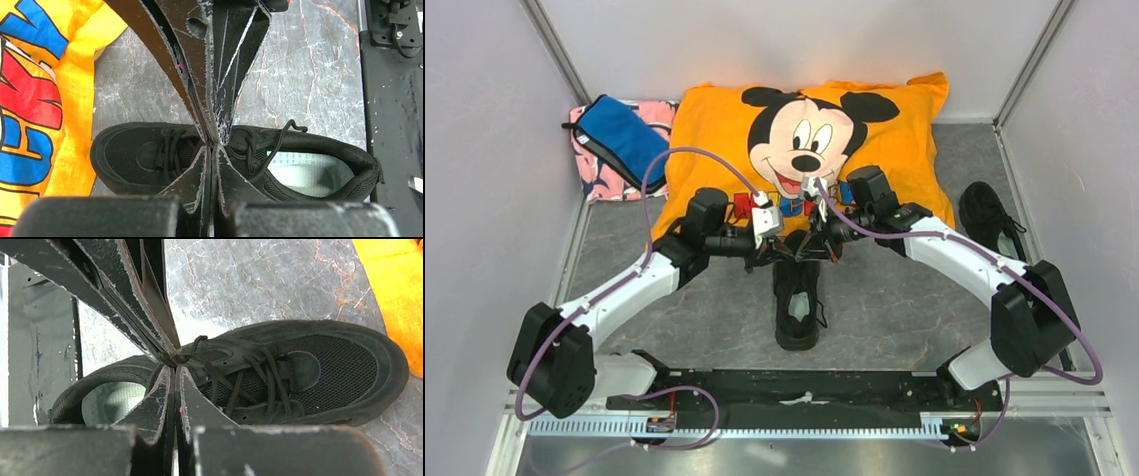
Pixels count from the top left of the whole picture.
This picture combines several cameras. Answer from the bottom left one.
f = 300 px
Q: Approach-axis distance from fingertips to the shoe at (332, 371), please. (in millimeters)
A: 30 millimeters ahead.
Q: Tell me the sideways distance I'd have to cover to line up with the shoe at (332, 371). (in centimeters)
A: 10.7 centimeters to the right, more or less.
